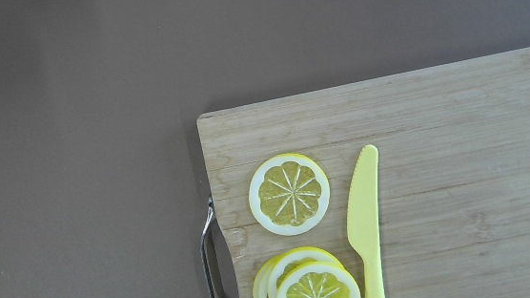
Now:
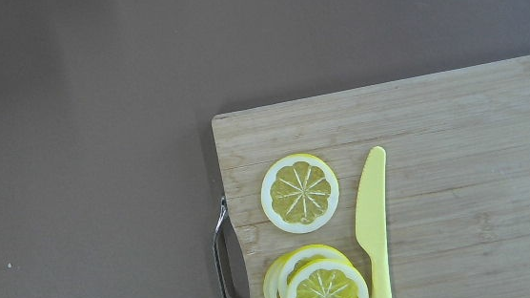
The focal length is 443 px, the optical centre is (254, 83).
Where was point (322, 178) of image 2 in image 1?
[312, 178]
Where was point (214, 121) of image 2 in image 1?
[200, 121]
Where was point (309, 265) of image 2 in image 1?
[299, 268]
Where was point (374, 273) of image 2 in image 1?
[366, 275]
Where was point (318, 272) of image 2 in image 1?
[309, 276]
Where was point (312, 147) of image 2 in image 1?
[301, 146]
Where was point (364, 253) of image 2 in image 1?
[356, 255]
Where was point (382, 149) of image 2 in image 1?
[374, 147]
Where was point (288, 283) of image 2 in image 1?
[278, 286]
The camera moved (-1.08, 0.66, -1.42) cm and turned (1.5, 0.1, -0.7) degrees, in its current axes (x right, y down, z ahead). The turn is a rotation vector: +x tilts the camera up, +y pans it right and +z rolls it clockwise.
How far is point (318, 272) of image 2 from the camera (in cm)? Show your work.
In image 1: (309, 276)
Lens distortion: small
Corrected for the turn = (309, 276) rotated by (-1.5, -0.1, 0.7) degrees = (306, 291)
Disparity in y = 291 - 272 = 19 px
Pixels from centre = 291 - 83 = 208 px
Depth = (focal length * move down - pixels from centre * move ahead) / disparity = (443 * 0.66 - 208 * (-1.42)) / 19 = (292.38 - (-295.36)) / 19 = 587.74 / 19 = 30.9 cm
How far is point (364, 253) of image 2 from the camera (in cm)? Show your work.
In image 1: (356, 255)
Lens distortion: small
Corrected for the turn = (356, 255) rotated by (-1.5, -0.1, 0.7) degrees = (354, 270)
Disparity in y = 270 - 253 = 17 px
Pixels from centre = 270 - 83 = 187 px
Depth = (focal length * move down - pixels from centre * move ahead) / disparity = (443 * 0.66 - 187 * (-1.42)) / 17 = (292.38 - (-265.54)) / 17 = 557.92 / 17 = 32.8 cm
